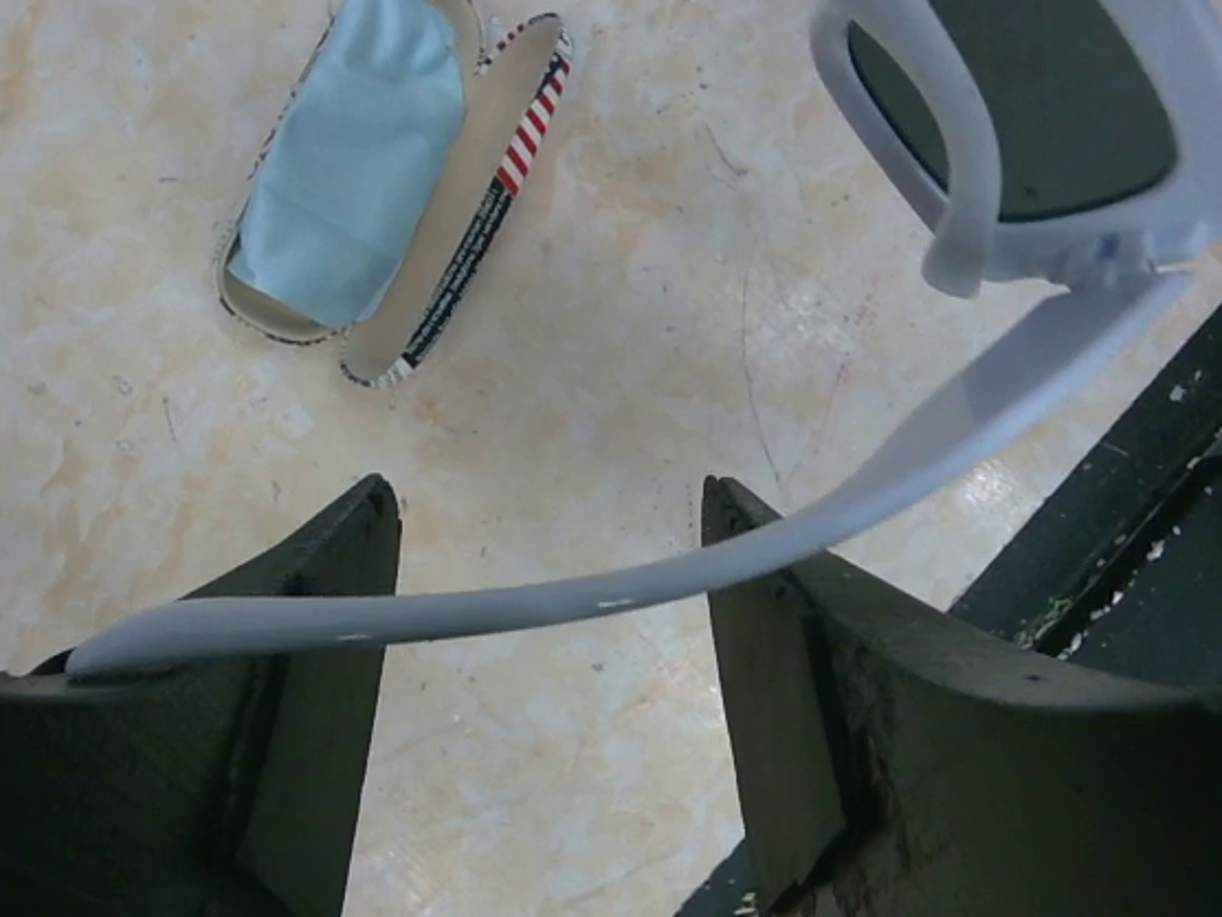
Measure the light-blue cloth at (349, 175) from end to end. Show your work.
True span ≈ 12.8 cm
Edges: (287, 305), (430, 8)
Span in the image = √((430 − 287)² + (305 − 8)²) = 330 px
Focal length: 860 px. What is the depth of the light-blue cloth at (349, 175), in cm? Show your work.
Depth = focal length × true span ÷ span in the image = 860 × 12.8 ÷ 330 = 33.4 cm
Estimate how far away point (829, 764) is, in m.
0.082
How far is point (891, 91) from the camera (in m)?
0.125
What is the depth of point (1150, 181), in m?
0.117
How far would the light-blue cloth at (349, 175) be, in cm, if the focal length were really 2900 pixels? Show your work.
Depth = focal length × true span ÷ span in the image = 2900 × 12.8 ÷ 330 = 112.5 cm
